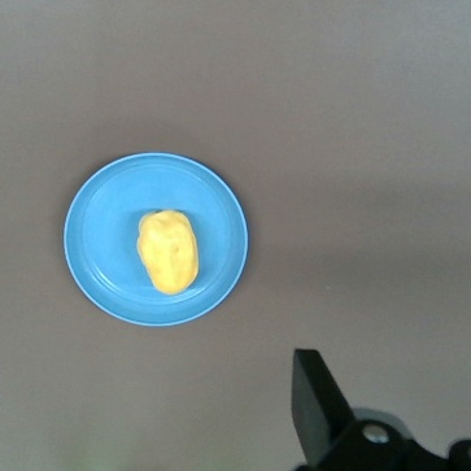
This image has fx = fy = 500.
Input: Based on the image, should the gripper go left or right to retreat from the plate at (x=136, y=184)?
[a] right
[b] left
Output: [a]
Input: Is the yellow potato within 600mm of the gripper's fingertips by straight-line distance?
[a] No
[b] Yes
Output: [b]
